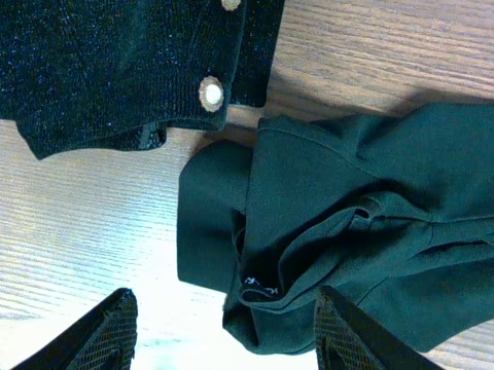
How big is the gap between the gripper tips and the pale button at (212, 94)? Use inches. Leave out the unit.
6
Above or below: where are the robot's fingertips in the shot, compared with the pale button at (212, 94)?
below
